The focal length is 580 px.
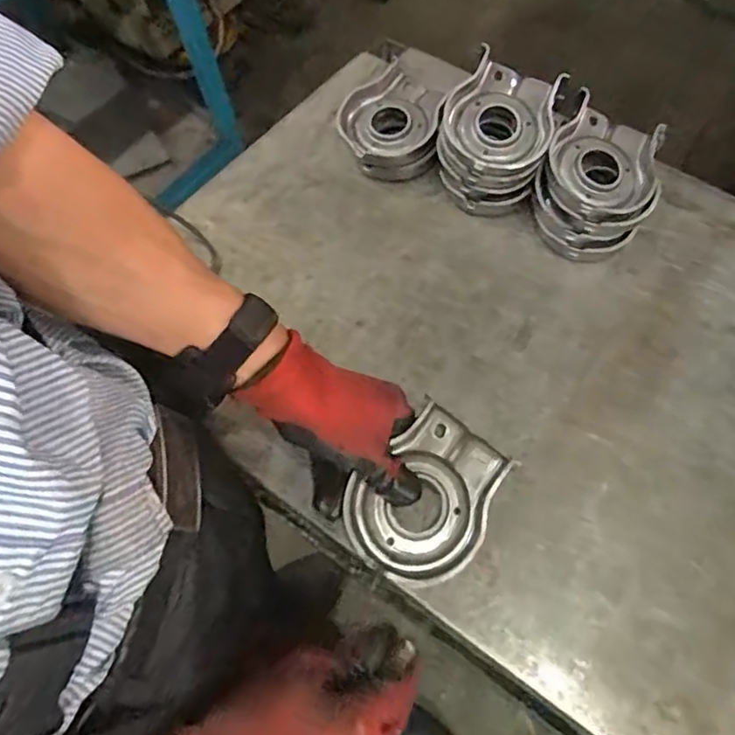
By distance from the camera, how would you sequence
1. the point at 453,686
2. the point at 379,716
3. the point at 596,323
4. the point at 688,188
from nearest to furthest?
the point at 379,716, the point at 596,323, the point at 688,188, the point at 453,686

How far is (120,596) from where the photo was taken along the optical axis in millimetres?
297

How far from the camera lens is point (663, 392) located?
0.483 meters

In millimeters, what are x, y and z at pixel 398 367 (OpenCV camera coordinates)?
(29, -3, 510)

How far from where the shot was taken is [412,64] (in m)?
0.660

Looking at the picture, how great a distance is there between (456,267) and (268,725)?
372mm

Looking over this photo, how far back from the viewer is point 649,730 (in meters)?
0.393

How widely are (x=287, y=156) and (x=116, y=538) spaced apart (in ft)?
1.467

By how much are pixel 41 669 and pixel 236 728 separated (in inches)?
5.17

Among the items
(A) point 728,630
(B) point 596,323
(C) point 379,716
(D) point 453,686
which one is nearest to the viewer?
(C) point 379,716

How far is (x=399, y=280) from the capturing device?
544mm

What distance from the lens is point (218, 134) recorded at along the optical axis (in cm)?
138.7

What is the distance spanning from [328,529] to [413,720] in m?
0.719

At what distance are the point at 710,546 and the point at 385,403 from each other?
27.0 centimetres

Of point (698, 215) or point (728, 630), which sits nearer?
point (728, 630)

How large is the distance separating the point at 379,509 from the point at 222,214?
0.330 metres

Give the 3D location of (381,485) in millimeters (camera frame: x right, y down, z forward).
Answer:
(12, 82, 437)

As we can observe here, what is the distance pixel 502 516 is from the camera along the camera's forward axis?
45.2cm

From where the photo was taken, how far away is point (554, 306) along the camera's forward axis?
520mm

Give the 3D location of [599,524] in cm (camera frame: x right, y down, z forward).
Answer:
(17.9, 11.8, 44.4)

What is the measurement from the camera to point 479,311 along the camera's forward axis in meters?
0.526

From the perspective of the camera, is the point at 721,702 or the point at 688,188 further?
the point at 688,188
